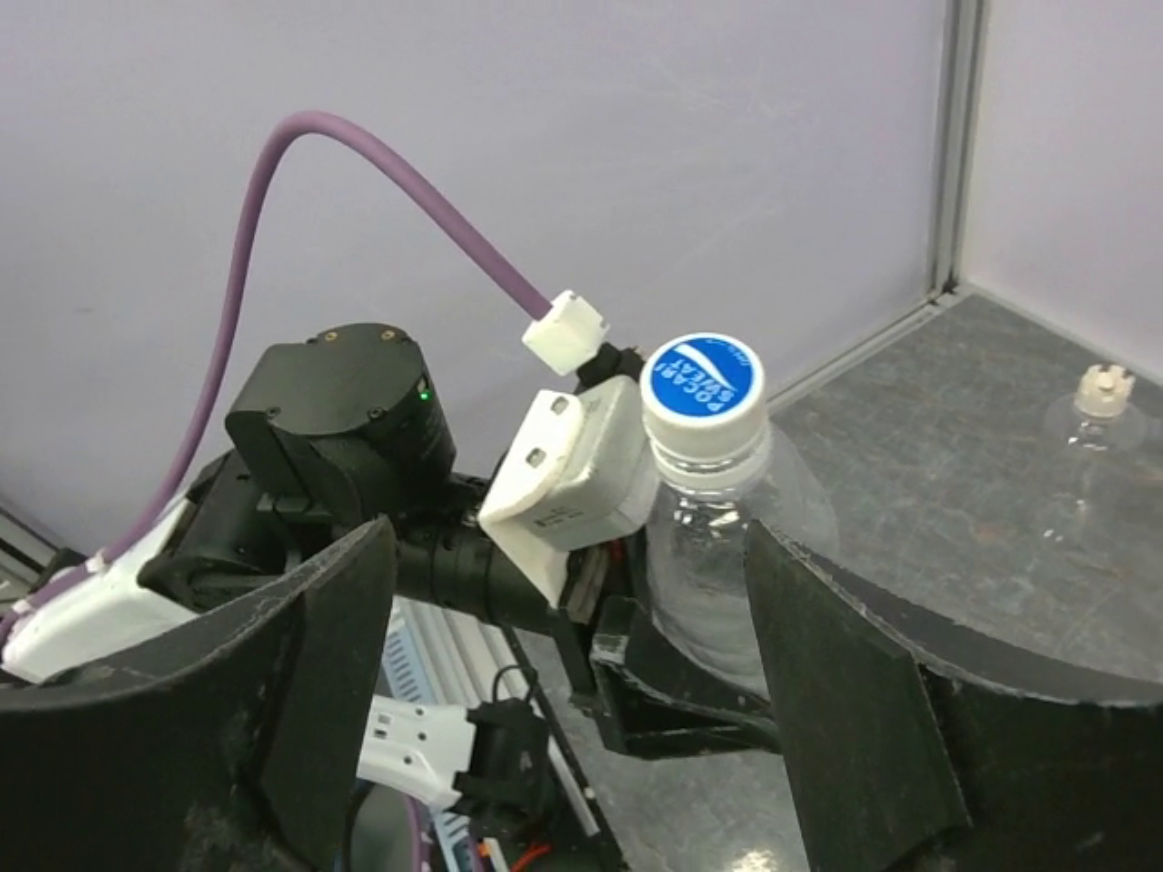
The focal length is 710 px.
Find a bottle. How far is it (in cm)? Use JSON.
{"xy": [733, 471], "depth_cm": 17.4}
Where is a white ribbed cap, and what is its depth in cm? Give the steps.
Position in the image: (704, 409)
Endpoints: (682, 336), (725, 458)
Apparent size = sqrt((725 - 682)^2 + (458 - 336)^2) = 129 px
Actual size: about 3.2 cm
Depth = focal length * actual size / apparent size = 710 * 3.2 / 129 = 17.6 cm
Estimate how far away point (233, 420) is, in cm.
24.1
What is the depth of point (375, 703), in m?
0.501
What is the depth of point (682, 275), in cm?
77.0
